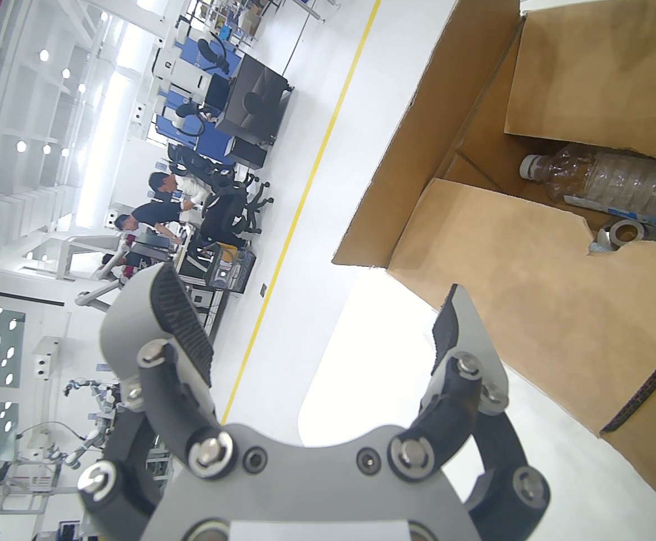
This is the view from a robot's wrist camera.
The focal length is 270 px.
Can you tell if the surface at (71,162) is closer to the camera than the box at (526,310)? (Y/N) N.
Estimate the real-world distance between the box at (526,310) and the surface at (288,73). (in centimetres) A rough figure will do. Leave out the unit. 439
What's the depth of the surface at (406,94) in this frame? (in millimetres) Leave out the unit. 1567
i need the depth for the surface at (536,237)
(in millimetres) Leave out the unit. 207
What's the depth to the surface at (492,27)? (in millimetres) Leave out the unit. 240
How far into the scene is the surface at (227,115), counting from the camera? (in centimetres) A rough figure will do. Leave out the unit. 307
